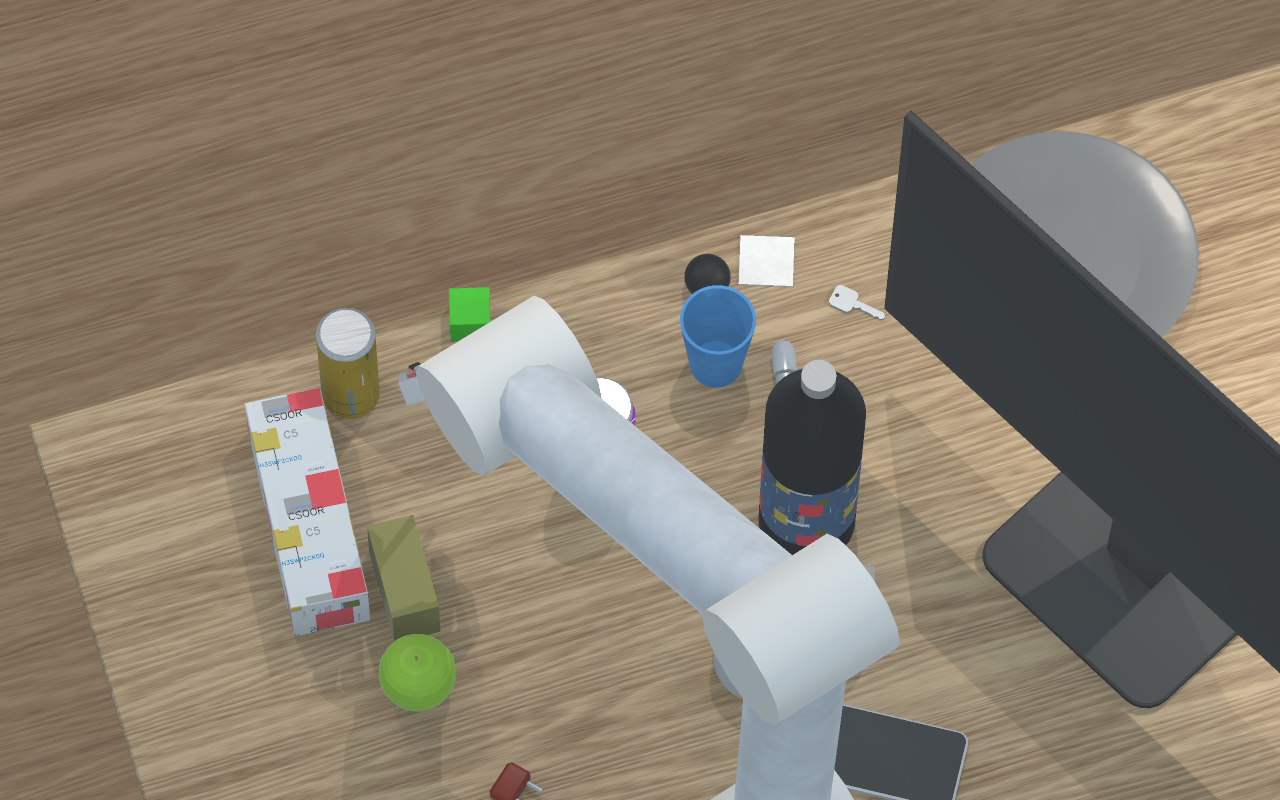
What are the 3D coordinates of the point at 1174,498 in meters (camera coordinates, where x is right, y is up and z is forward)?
(0.461, -0.085, 5.154)

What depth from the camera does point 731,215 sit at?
6268 millimetres

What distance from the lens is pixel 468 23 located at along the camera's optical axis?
6.36 meters

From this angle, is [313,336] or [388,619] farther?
[313,336]

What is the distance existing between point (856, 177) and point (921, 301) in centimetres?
99.7

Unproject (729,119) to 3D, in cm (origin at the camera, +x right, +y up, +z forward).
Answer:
(9.5, 29.7, 631.5)

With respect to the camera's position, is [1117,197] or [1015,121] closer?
[1117,197]

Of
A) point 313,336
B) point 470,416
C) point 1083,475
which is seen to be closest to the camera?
point 470,416

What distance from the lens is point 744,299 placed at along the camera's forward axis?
17.717ft

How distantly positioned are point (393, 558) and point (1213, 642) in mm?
739

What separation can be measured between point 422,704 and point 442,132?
1.15 meters

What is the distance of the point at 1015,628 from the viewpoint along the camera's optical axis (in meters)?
5.37

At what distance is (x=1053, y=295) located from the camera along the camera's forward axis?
5.05 metres

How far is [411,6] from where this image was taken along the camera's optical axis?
6368 mm

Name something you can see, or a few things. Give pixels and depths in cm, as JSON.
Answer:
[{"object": "box", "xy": [307, 512], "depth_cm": 534.1}, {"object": "bottle", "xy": [811, 457], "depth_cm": 518.4}]

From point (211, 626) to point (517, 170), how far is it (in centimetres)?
105.5

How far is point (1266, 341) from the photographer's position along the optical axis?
18.016ft

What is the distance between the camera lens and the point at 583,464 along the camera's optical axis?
4.85m
